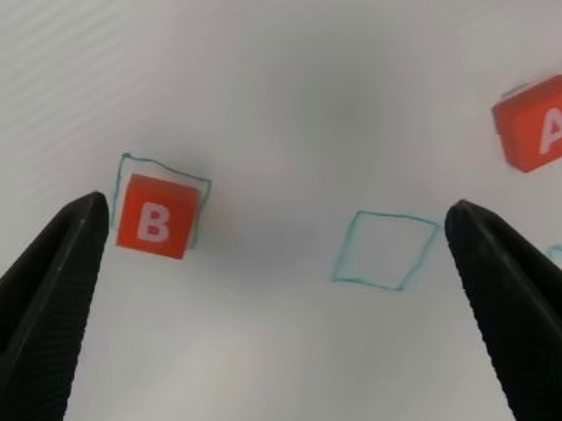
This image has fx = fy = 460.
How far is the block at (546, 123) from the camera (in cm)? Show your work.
Actual size ≈ 3.1 cm
Endpoints: (531, 89), (561, 155)
Size in pixels = sqrt((561 - 531)^2 + (155 - 89)^2) = 72 px
Depth = focal length * actual size / size in pixels = 460 * 3.1 / 72 = 19.8 cm
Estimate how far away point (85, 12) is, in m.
0.172
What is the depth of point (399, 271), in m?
0.235
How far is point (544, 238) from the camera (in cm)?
23.2
